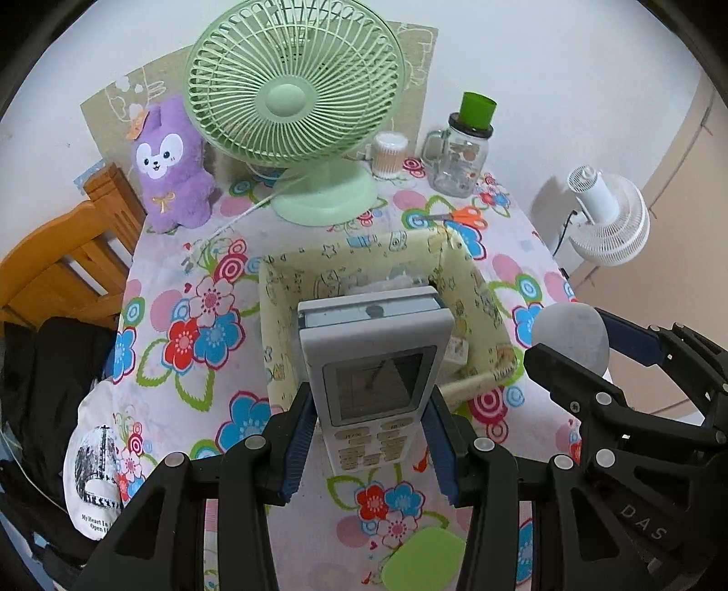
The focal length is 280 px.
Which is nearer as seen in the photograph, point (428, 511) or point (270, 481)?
point (270, 481)

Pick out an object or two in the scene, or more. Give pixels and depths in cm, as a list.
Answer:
- case [570,334]: 10.7 cm
- white remote control [370,378]: 8.5 cm
- yellow patterned fabric box [278,328]: 22.5 cm

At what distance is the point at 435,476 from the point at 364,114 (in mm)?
364

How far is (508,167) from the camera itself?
0.564 metres

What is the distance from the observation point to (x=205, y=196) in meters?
0.356

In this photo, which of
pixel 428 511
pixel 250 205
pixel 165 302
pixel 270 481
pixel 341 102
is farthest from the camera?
pixel 250 205

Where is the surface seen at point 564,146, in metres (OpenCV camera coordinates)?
(0.533, -0.460, 0.504)

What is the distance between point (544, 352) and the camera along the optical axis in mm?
103

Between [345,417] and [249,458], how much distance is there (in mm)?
39

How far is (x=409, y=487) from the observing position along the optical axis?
0.241 metres

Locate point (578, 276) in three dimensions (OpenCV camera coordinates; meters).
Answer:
(1.086, -0.208, 1.115)

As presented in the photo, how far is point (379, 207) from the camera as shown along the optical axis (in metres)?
0.412

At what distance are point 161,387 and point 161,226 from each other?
0.266 metres

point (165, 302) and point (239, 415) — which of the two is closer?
point (239, 415)

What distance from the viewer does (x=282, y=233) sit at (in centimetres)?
37.9

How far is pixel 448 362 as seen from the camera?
25.1 centimetres

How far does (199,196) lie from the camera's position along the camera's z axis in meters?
0.345

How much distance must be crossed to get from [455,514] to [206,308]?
0.380 metres
